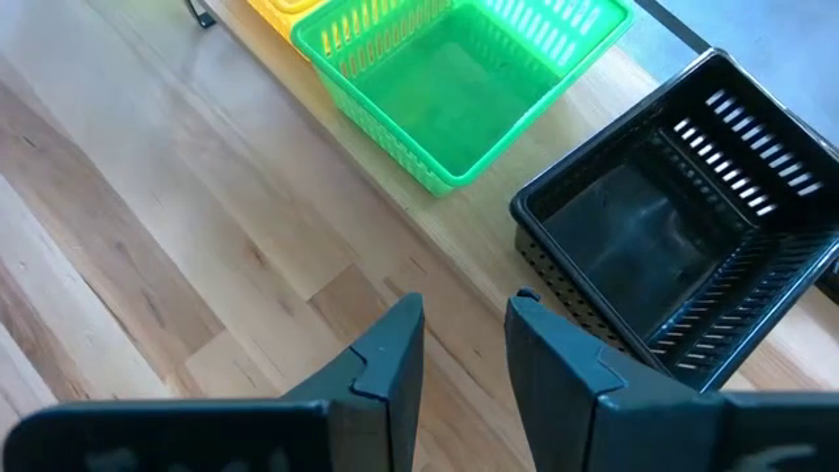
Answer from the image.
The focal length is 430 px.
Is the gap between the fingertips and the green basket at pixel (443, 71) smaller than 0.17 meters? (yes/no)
No
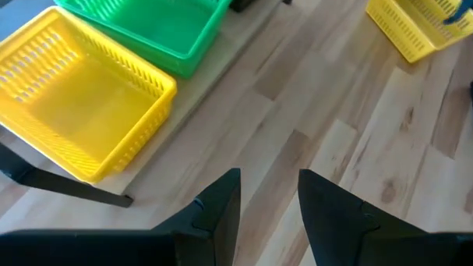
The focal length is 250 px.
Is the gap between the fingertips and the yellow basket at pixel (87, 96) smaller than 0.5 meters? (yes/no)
Yes
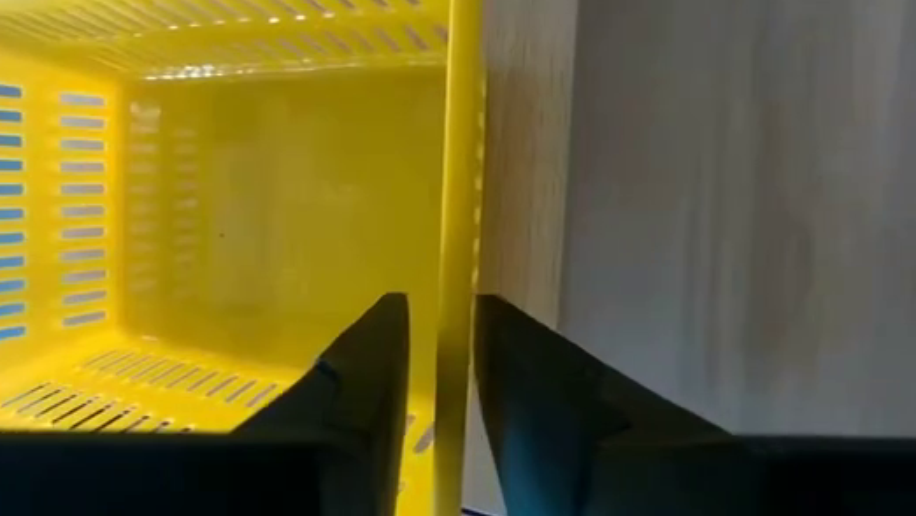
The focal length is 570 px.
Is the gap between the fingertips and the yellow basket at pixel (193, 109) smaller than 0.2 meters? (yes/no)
Yes
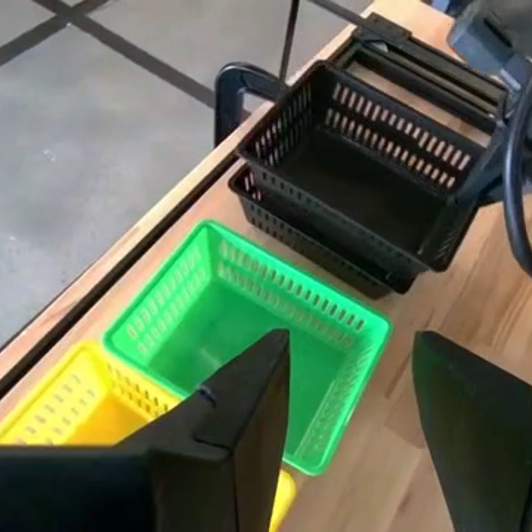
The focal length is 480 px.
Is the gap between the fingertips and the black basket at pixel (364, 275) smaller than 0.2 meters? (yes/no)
No
